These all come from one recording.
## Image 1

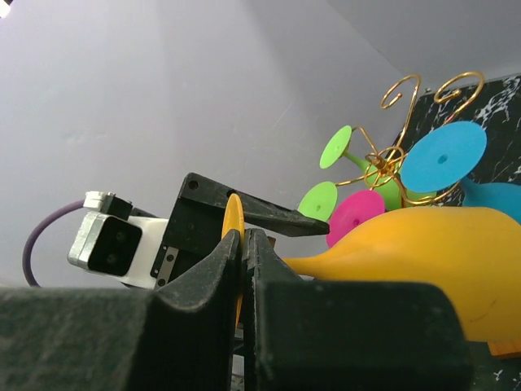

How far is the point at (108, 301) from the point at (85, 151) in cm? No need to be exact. 81
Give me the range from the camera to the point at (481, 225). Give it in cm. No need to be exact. 17
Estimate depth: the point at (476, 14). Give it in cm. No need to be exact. 66
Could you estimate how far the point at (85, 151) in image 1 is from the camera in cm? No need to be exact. 73
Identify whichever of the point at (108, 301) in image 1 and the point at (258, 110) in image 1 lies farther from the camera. point at (258, 110) in image 1
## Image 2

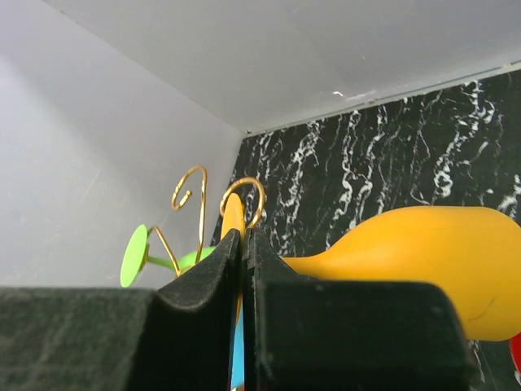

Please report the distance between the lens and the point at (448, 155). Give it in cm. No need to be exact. 49
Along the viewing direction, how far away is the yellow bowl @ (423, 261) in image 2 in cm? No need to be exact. 17
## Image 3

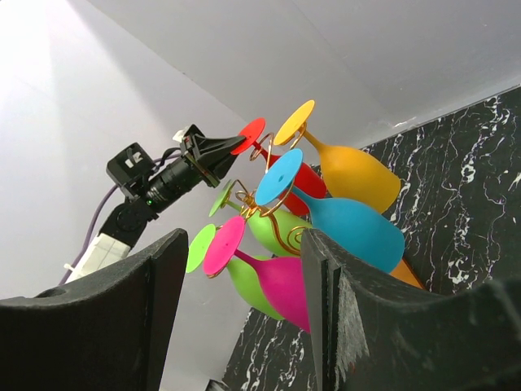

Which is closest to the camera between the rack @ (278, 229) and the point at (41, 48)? rack @ (278, 229)
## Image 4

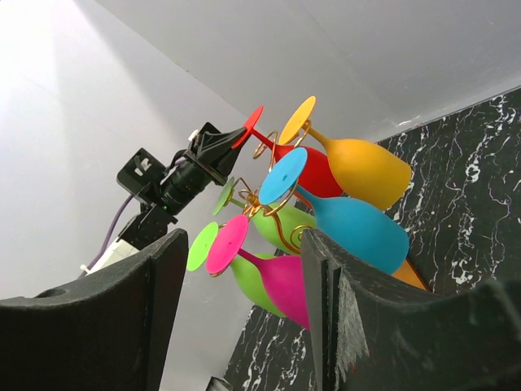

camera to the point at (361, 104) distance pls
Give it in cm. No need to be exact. 82
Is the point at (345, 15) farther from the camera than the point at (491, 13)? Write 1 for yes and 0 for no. 1
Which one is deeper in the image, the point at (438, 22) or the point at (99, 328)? point at (438, 22)
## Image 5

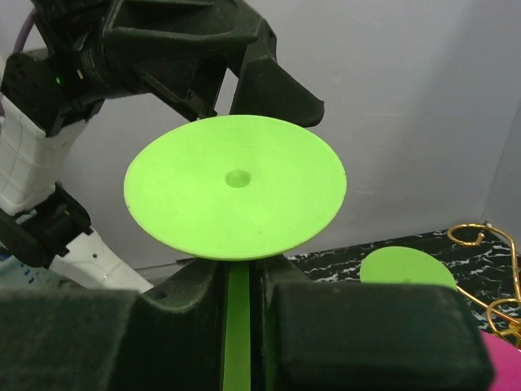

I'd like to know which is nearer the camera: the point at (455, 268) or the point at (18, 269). point at (18, 269)
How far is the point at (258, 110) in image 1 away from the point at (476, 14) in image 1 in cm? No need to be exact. 51
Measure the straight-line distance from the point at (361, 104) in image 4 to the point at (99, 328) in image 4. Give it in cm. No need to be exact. 86
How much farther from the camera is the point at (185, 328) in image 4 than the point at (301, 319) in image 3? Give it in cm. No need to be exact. 48
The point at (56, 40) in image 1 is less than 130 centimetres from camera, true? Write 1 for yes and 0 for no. 1
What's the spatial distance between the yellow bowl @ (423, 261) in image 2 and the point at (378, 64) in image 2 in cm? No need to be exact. 51
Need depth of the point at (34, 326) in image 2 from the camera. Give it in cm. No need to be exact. 3
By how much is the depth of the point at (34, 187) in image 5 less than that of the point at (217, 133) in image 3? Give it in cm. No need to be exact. 63
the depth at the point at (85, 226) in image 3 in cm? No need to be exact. 78
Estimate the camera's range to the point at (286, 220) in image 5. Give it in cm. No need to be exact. 10
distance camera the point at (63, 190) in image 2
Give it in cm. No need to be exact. 66
